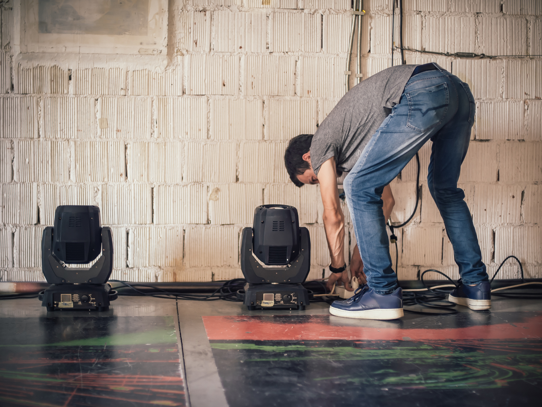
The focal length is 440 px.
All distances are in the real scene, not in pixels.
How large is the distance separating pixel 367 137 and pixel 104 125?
5.16 feet

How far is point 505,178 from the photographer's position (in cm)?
285

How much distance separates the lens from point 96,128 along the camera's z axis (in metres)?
2.68

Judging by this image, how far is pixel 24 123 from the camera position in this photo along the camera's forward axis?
8.72 feet

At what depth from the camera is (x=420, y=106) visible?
74.2 inches

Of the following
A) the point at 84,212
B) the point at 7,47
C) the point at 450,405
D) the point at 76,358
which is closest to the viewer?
the point at 450,405

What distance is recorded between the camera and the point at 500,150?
284 cm

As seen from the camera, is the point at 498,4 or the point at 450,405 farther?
the point at 498,4

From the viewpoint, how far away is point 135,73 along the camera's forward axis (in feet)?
8.78

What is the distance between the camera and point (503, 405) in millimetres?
1204

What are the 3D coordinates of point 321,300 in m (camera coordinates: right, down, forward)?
(0.29, 0.55, 2.51)

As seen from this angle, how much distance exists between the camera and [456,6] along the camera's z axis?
109 inches

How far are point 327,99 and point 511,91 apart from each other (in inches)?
47.4

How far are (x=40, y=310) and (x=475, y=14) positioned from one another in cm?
306

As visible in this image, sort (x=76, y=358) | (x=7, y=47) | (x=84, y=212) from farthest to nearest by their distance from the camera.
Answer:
(x=7, y=47) → (x=84, y=212) → (x=76, y=358)

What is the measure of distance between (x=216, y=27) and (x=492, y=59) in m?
1.77

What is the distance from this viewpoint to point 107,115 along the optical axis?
2681 mm

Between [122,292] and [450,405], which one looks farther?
[122,292]

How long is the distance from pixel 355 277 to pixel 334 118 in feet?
2.97

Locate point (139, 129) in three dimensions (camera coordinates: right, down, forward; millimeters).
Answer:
(-800, -448, 2700)

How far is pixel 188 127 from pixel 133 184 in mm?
489

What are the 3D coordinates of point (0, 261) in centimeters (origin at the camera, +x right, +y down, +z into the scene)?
(-163, 35, 268)

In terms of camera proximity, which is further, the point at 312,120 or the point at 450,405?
the point at 312,120
